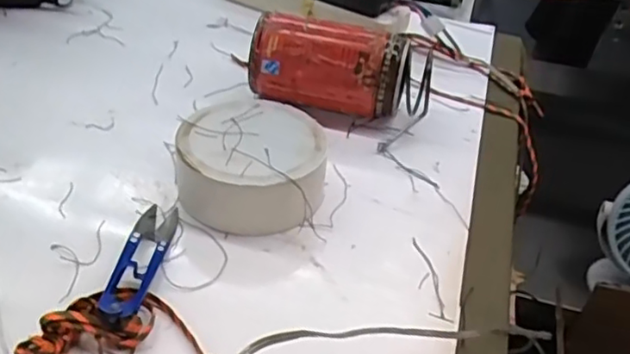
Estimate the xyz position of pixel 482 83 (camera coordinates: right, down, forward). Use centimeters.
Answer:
(14.7, -8.3, 54.7)

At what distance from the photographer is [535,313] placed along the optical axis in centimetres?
100.1

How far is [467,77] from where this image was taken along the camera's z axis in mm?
555

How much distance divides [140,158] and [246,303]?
14.9 centimetres

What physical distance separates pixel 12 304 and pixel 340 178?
0.211 m

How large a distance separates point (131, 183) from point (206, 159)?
68 millimetres

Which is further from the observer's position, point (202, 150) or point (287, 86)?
point (287, 86)

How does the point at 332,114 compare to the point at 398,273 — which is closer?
the point at 398,273

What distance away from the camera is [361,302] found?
32.8 cm

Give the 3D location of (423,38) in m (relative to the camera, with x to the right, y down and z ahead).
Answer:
(0.101, -0.129, 0.578)

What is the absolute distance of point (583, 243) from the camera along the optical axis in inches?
44.65

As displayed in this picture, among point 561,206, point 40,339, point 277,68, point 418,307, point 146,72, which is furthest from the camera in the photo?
point 561,206

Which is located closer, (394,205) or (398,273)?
(398,273)

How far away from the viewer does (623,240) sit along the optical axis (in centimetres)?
95.5

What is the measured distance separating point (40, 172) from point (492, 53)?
46.8cm

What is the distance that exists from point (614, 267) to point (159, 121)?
32.77 inches

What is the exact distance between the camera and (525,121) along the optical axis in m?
0.532

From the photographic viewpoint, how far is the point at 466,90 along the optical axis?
20.97 inches

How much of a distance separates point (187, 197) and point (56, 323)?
121 mm

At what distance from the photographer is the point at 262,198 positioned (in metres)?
0.356

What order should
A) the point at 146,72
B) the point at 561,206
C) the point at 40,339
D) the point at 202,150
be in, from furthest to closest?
the point at 561,206
the point at 146,72
the point at 202,150
the point at 40,339

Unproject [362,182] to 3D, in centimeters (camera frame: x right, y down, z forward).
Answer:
(3.2, 0.3, 41.7)

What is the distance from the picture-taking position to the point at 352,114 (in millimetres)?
469
